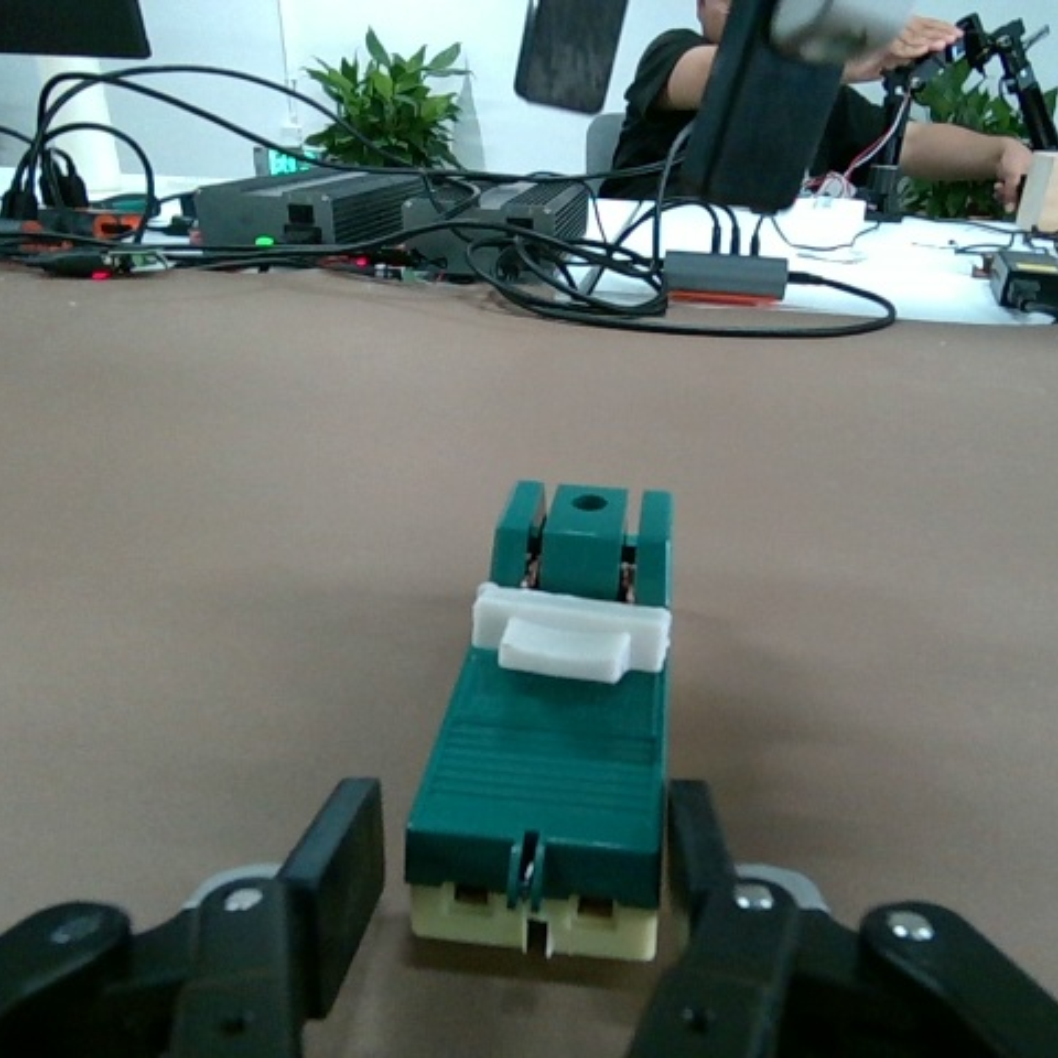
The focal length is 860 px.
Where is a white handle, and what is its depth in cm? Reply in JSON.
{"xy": [576, 633], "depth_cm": 16.3}
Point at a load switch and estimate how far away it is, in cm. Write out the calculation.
Position in the image: (556, 728)
Edge pixels: (445, 712), (667, 728)
Span in the image = sqrt((667 - 445)^2 + (728 - 712)^2) = 223 px
Physical span: about 4.3 cm
Depth = focal length * physical span / span in the image = 860 * 4.3 / 223 = 16.6 cm
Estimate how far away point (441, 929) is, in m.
0.15
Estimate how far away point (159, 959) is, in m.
0.11
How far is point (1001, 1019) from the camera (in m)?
0.09
